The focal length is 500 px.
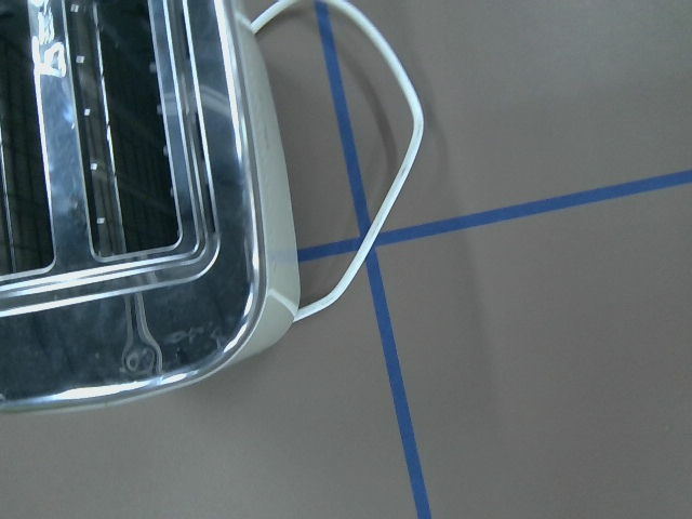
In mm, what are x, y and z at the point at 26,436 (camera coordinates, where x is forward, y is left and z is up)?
(381, 244, -133)

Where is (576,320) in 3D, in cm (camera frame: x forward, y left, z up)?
(38.4, -17.7, -4.5)

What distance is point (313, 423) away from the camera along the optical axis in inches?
14.93

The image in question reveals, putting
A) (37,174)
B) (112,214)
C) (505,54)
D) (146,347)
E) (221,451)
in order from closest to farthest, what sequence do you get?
(146,347) → (112,214) → (37,174) → (221,451) → (505,54)

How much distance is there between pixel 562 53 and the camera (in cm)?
40.3

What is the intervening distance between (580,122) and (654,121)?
6.0cm

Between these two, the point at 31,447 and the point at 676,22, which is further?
the point at 676,22

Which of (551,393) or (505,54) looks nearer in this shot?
(551,393)

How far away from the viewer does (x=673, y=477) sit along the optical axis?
0.372 metres

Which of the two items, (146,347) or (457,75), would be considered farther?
(457,75)

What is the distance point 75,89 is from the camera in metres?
0.214

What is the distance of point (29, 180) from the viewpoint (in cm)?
26.0

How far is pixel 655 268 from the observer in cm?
38.7

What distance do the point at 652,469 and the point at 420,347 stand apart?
7.68 inches

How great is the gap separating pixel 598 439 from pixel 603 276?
12.3 centimetres

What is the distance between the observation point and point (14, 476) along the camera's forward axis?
1.241ft

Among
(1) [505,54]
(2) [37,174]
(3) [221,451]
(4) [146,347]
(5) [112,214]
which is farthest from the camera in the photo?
(1) [505,54]

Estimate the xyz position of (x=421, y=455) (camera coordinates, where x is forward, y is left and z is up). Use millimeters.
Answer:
(376, -56, -146)

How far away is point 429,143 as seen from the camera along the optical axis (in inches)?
15.65

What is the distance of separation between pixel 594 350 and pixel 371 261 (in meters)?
0.183

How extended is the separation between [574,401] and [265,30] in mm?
379

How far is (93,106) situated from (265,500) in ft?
0.965

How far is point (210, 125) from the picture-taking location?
21.2 cm
